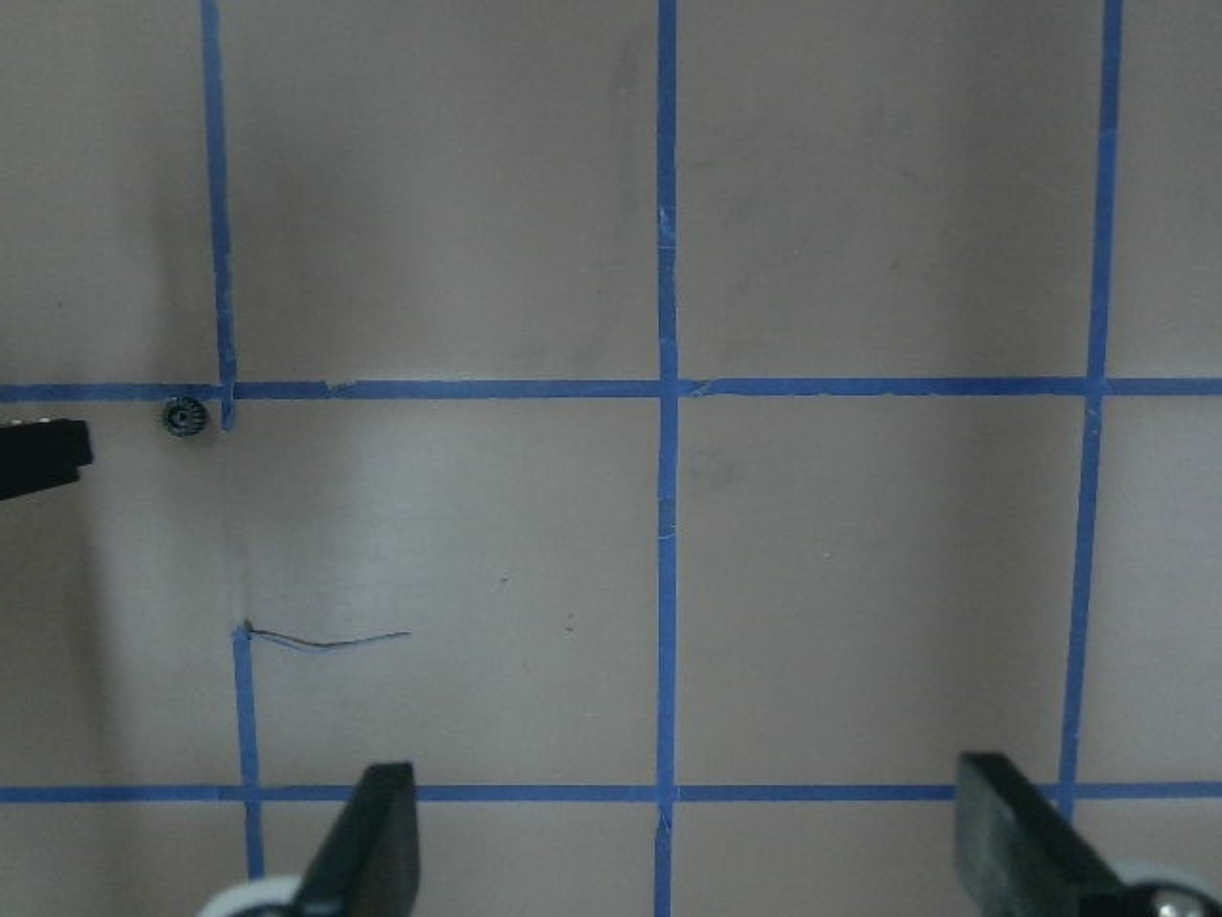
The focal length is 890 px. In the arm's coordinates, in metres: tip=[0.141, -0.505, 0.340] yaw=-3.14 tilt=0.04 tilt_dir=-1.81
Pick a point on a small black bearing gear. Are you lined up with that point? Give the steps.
Small black bearing gear: at (184, 415)
Going straight down, the gripper lands at: (635, 522)
Error right in the picture: about -0.251 m
Error up in the picture: about 0.067 m
Picture right, in the arm's axes = (cos(yaw), sin(yaw)) = (cos(-3.14), sin(-3.14)) = (-1.000, -0.002)
Picture up, in the arm's axes = (-sin(yaw), cos(yaw)) = (0.002, -1.000)
Move = error right * picture right + error up * picture up = -0.251 * (-1.000, -0.002) + 0.067 * (0.002, -1.000) = (0.251, -0.066) m
New position = tip + move = (0.141, -0.505) + (0.251, -0.066) = (0.392, -0.571) m
Distance to move = sqrt(0.251^2 + (-0.066)^2) = 0.260 m
Lined up (within 0.02 m)? 0.260 >= 0.02, so no
